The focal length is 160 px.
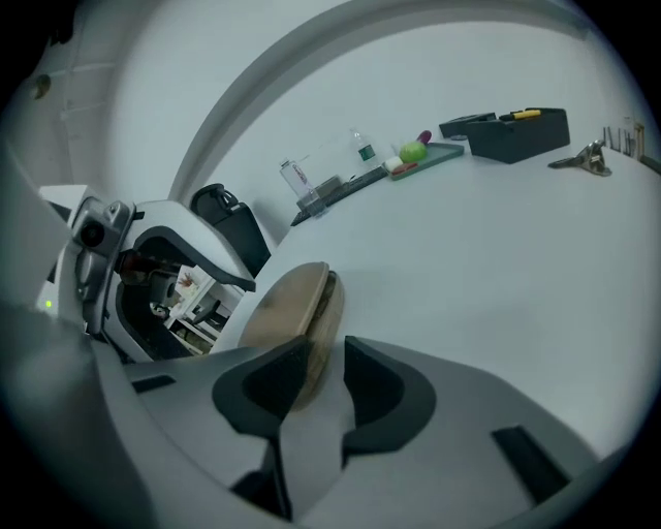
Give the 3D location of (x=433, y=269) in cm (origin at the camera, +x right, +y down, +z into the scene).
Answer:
(10.5, 0.8, 14.3)

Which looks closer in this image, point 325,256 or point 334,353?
point 334,353

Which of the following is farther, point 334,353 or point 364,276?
point 364,276

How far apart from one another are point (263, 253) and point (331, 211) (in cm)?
60.1

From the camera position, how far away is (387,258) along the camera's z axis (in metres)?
0.20

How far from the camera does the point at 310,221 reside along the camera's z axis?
22.83 inches

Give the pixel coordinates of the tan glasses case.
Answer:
(287, 309)

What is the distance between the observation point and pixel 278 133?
666 millimetres

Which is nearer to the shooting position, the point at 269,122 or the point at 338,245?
the point at 338,245

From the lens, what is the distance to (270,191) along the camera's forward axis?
34.96 inches

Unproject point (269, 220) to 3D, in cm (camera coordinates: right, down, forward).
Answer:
(-42.2, -28.2, 102.3)

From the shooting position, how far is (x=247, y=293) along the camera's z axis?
1.282ft

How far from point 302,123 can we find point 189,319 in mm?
1895

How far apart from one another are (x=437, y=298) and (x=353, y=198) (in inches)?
17.34

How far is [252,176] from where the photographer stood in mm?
837

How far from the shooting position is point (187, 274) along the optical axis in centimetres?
170.2

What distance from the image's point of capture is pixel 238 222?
29.54 inches

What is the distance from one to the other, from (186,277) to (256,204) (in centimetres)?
170.6
